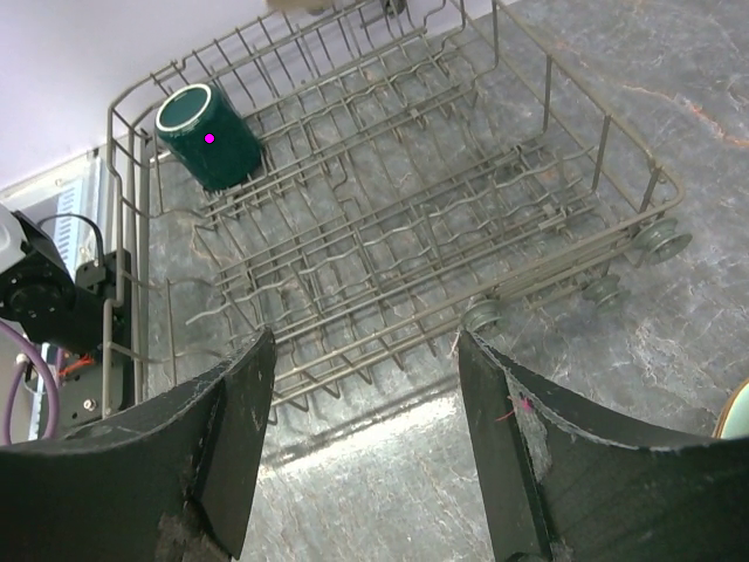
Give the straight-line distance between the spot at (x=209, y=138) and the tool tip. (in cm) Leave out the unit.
41.6

